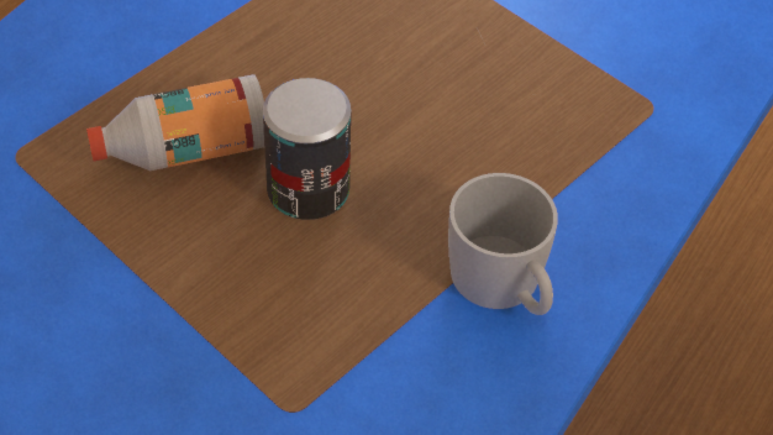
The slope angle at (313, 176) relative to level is 90 degrees.
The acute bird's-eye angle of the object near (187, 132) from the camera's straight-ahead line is 71 degrees.
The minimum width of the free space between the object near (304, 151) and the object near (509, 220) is 10 centimetres.
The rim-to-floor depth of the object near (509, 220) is 7 centimetres.
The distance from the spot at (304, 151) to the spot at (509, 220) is 19 centimetres.
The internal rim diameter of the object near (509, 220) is 8 centimetres.
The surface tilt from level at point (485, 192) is 88 degrees.
